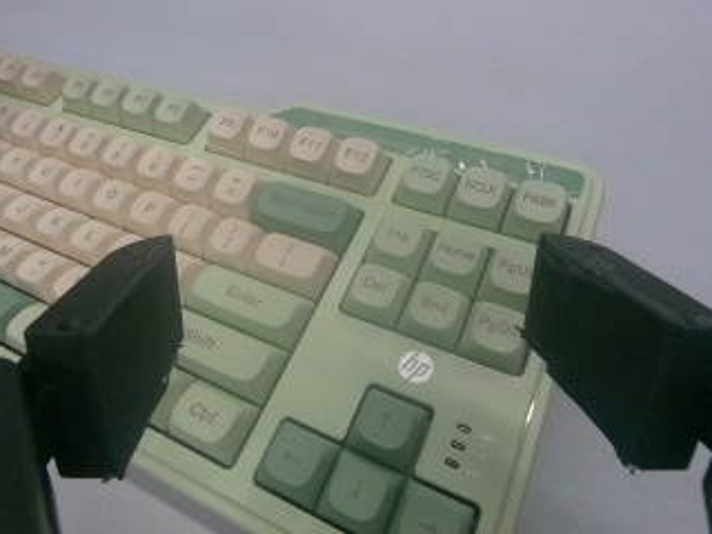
1. How far into the scene is point <58, 290>, counting from the camera?
(A) 159 millimeters
(B) 79 millimeters
(C) 226 millimeters
(D) 112 millimeters
A
2. How far would I have to move to get from point <232, 350> to point <492, 368> in a straight line?
(A) 48 millimeters
(B) 76 millimeters
B
3. how far away is point <630, 112> from point <537, 94>
(A) 23 millimeters
(B) 42 millimeters
(C) 77 millimeters
B
4. Depth to point <47, 132>, please.
(A) 201 millimeters
(B) 387 millimeters
A
5. Depth to point <479, 65>, please.
(A) 457 millimeters
(B) 263 millimeters
(C) 794 millimeters
B
6. Who's closer to the camera, point <232, 350> or point <630, 112>?
(A) point <232, 350>
(B) point <630, 112>
A
